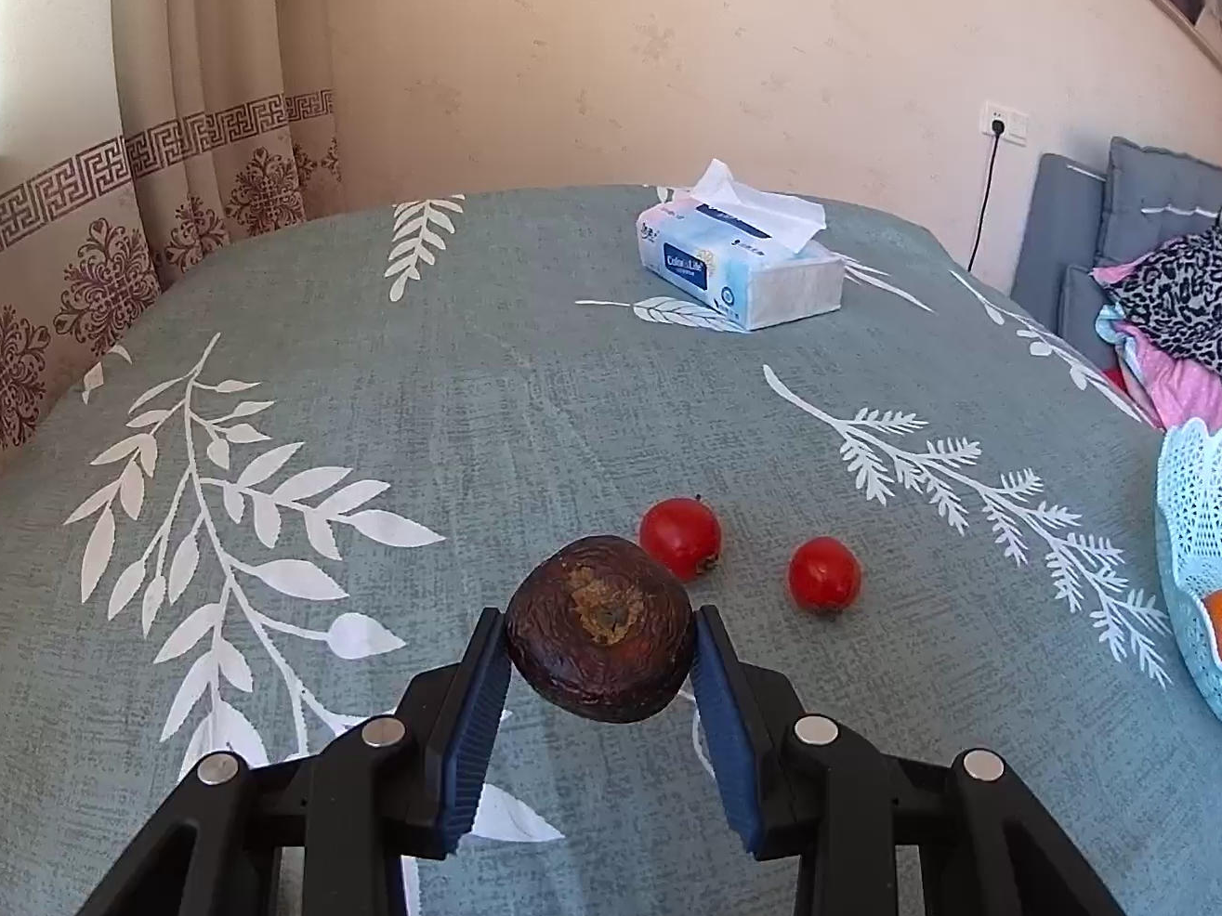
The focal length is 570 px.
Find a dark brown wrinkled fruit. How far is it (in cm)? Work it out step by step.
Location: (597, 620)
Edges: (530, 572), (675, 691)
Size in the image = √((675 − 530)² + (691 − 572)²) = 188 px
Real size ≈ 3.8 cm
Distance = focal length × real size ÷ size in the image = 570 × 3.8 ÷ 188 = 11.5 cm
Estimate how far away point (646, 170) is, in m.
1.018
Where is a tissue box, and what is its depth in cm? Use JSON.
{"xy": [716, 255], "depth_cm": 32.6}
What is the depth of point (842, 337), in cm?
33.0
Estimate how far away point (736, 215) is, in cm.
35.4
